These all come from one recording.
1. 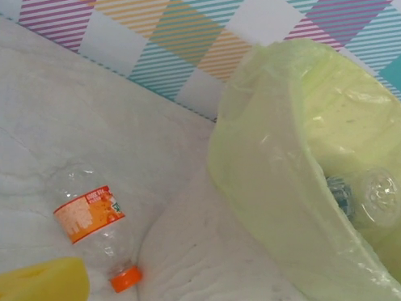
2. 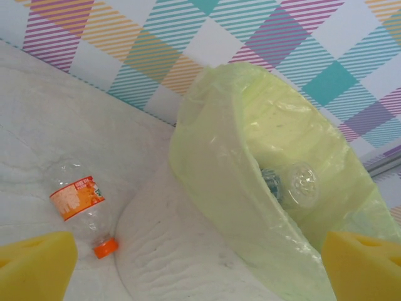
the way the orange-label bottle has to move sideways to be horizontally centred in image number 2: right.
